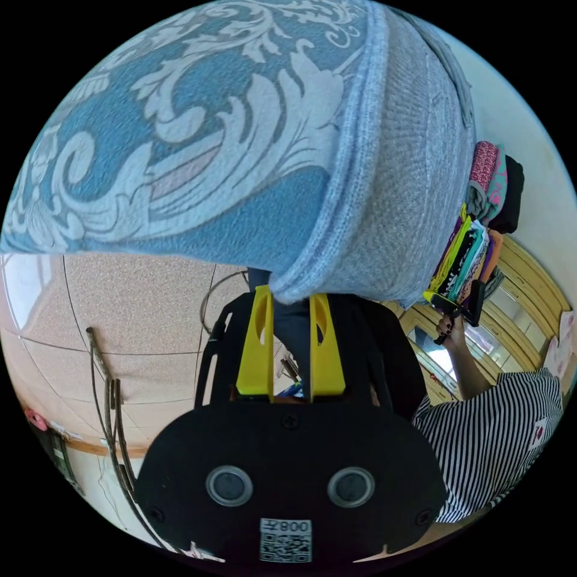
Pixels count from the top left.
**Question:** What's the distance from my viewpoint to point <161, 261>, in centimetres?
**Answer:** ~54.6 cm

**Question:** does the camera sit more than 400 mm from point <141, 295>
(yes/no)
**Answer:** yes

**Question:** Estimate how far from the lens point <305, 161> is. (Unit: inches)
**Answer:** ~2.6 in

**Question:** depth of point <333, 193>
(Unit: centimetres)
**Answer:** ~7.7 cm

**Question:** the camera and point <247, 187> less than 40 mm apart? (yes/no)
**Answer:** no

